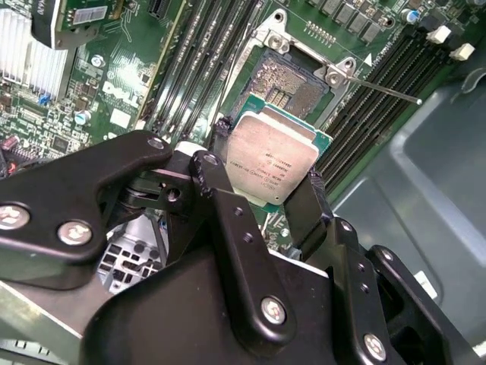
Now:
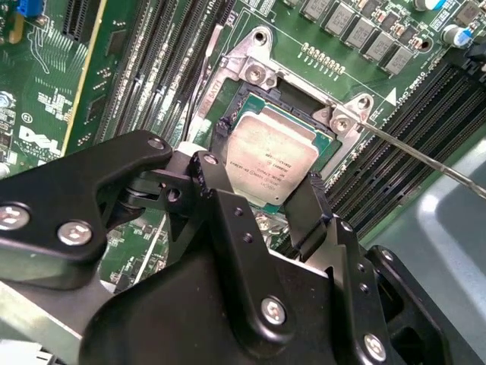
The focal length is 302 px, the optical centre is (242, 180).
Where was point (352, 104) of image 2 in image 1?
[341, 65]
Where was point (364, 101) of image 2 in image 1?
[349, 63]
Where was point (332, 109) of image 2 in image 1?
[327, 67]
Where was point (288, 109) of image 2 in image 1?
[297, 68]
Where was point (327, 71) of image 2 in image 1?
[324, 40]
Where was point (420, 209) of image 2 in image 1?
[394, 148]
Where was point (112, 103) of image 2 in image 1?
[174, 63]
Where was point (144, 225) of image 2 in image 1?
hidden
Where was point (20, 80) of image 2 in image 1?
[110, 47]
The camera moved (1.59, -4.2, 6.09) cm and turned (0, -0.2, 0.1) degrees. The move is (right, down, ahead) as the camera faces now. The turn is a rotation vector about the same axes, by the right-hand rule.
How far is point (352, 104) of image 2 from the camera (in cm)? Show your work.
Match in image 1: (341, 65)
Lens distortion: small
Without the rotation = (341, 65) rotated by (0, 0.2, -0.1) degrees = (342, 65)
Parallax in y = 65 - 104 = -39 px
Pixels from centre = 65 - 180 = -115 px
Depth = (focal length * move down - pixels from centre * move ahead) / parallax = (302 * (-4.2) - (-115) * 6.09) / (-39) = (-1268.4 - (-700.35)) / (-39) = -568.05 / (-39) = 14.6 cm
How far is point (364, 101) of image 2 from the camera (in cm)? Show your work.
Match in image 1: (349, 63)
Lens distortion: small
Without the rotation = (349, 63) rotated by (0, 0.2, -0.1) degrees = (350, 63)
Parallax in y = 63 - 101 = -38 px
Pixels from centre = 63 - 180 = -117 px
Depth = (focal length * move down - pixels from centre * move ahead) / parallax = (302 * (-4.2) - (-117) * 6.09) / (-38) = (-1268.4 - (-712.53)) / (-38) = -555.87 / (-38) = 14.6 cm
